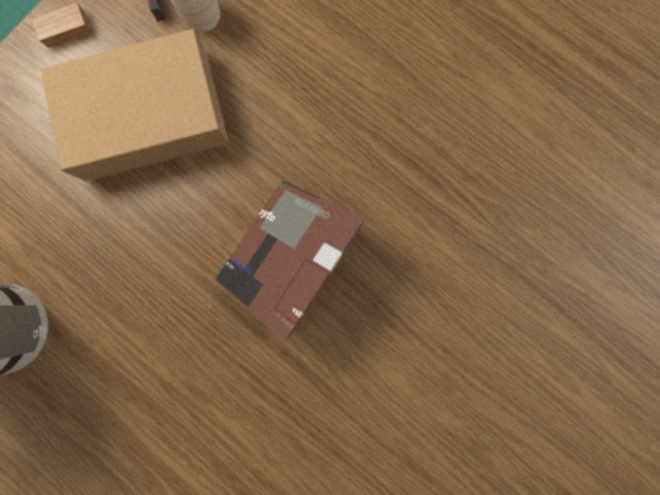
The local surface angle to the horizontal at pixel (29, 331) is 87°.
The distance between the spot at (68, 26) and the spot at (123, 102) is 4.5 inches.
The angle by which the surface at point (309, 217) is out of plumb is 53°.
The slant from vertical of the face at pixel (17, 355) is 3°.
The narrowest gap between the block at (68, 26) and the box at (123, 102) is 1.8 inches.
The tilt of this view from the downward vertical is 6°.
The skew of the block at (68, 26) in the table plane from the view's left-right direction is 21°.
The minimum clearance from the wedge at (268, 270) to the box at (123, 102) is 2.4 inches.
